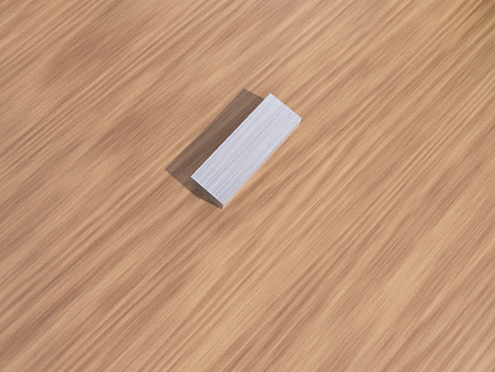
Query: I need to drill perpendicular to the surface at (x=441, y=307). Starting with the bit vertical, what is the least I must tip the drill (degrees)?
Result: around 0 deg
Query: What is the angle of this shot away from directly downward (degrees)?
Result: around 18 deg
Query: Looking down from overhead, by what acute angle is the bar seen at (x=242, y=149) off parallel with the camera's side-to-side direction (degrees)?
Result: around 50 deg
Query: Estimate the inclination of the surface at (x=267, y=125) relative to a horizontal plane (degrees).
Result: around 0 deg
